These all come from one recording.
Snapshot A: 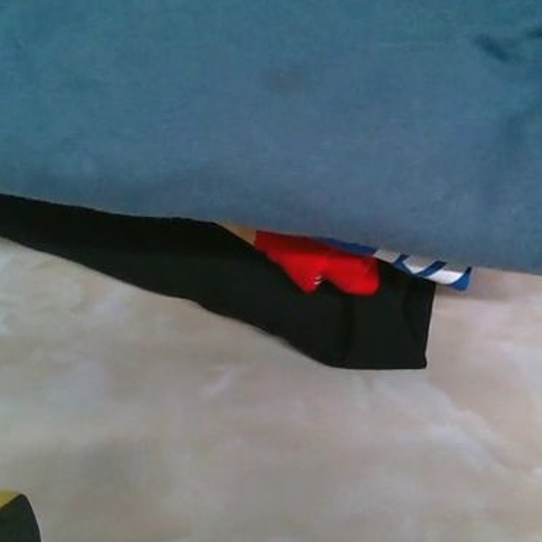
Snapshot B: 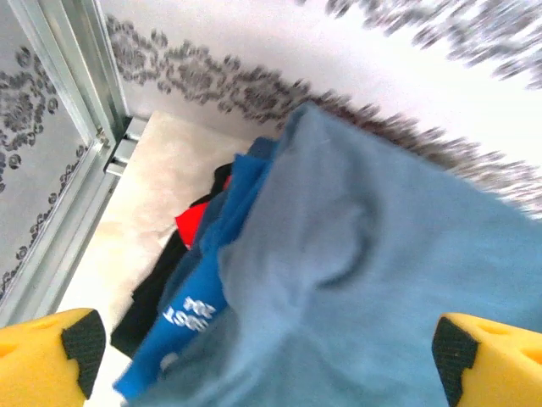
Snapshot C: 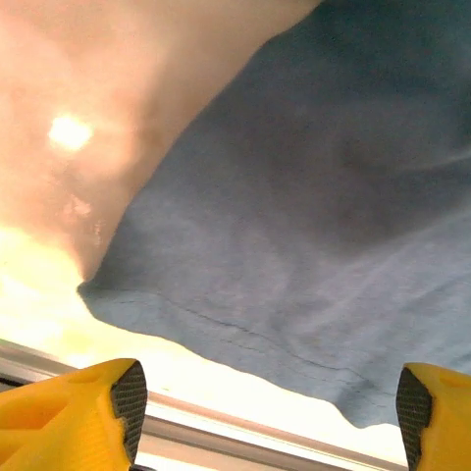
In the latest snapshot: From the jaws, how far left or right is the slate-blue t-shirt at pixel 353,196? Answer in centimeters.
2.4 cm right
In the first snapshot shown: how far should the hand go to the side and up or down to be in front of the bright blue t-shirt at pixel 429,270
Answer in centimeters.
3.4 cm right, 0.5 cm up
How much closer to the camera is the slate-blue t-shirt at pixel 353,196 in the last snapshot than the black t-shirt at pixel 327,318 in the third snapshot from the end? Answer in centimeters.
9.5 cm
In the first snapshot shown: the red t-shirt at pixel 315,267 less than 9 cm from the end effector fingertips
nope
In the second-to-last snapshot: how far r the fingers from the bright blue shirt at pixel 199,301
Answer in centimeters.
10.7 cm
